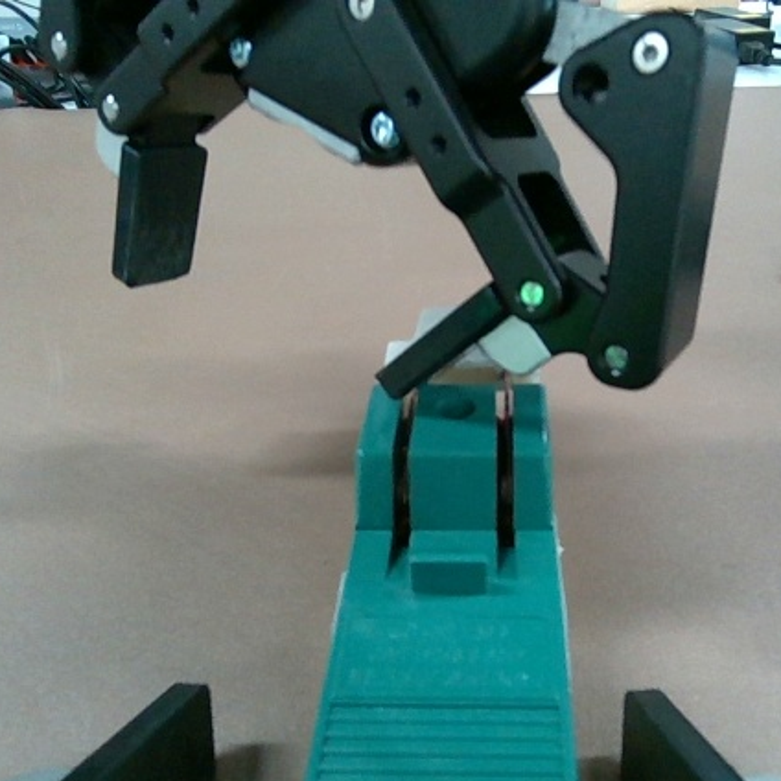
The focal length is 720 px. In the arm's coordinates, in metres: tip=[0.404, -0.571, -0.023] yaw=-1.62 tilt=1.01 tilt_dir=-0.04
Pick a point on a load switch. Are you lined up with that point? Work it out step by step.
Load switch: at (444, 700)
Spot straight below the gripper: (423, 719)
Gap right in the picture ≈ 0.007 m
Gap up in the picture ≈ -0.024 m (measured in the arm's xy plane; from this camera angle, the point appears above the landing spot)
Picture right, in the arm's axes = (cos(yaw), sin(yaw)) = (cos(-1.62), sin(-1.62)) = (-0.049, -0.999)
Picture up, in the arm's axes = (-sin(yaw), cos(yaw)) = (0.999, -0.049)
Move = gap right · picture right + gap up · picture up = 0.007 · (-0.049, -0.999) + (-0.024) · (0.999, -0.049) = (-0.024, -0.006) m
Target = tip + move = (0.404, -0.571) + (-0.024, -0.006) = (0.380, -0.577) m
Distance to move = √((-0.024)² + (-0.006)²) = 0.025 m
Lined up (within 0.02 m)? 0.025 ≥ 0.02, so no
